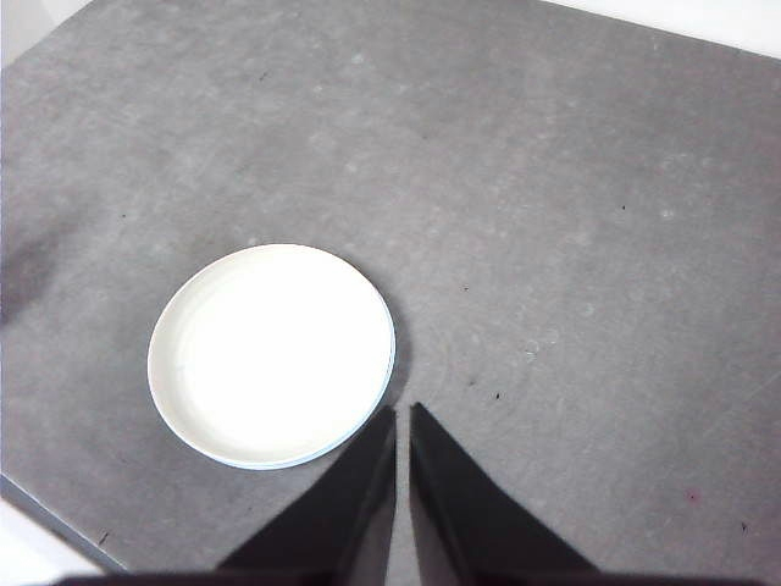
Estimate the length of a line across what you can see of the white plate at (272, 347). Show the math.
Real size ≈ 20.2 cm
Edges: (186, 441), (356, 271)
Apparent size = √((356 - 186)² + (441 - 271)²) = 240 px
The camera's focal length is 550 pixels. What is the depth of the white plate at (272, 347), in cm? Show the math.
Depth = focal length · real size / apparent size = 550 · 20.2 / 240 = 46.3 cm
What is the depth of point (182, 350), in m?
0.491
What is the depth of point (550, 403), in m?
0.457
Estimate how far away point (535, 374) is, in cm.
47.1
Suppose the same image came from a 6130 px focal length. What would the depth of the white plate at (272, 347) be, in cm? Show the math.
Depth = focal length · real size / apparent size = 6130 · 20.2 / 240 = 515.9 cm
